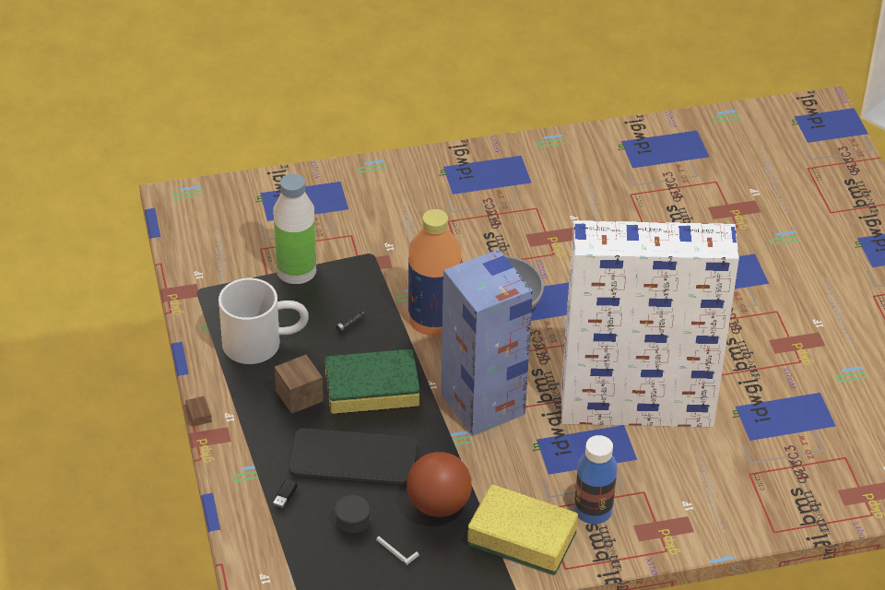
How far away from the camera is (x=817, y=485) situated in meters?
2.62

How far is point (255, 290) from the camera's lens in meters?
2.75

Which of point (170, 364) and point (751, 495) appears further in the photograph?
point (170, 364)

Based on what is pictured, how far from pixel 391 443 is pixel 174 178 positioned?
151.3cm

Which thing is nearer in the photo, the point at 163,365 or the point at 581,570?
the point at 581,570

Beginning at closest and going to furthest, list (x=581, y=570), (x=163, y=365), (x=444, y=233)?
(x=581, y=570), (x=444, y=233), (x=163, y=365)

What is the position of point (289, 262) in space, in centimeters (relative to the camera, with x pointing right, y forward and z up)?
(-19.1, 281.3, 4.1)

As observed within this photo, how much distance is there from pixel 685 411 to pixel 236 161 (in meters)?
1.61

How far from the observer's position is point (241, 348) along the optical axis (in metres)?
2.72

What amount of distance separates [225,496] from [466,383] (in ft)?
1.01

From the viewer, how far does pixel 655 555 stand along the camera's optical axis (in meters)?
2.54

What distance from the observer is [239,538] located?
255.0 cm

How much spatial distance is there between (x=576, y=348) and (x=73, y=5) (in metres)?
2.10

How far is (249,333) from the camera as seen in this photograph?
270.3cm

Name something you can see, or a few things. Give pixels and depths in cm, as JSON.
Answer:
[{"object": "hex key", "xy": [396, 552], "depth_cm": 253.2}, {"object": "cube", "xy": [299, 383], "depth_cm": 266.1}]

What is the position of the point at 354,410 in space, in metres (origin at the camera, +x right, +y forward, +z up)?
(-0.105, 2.685, -0.138)

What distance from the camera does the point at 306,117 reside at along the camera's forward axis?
4.17 m

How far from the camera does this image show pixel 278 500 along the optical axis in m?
2.58
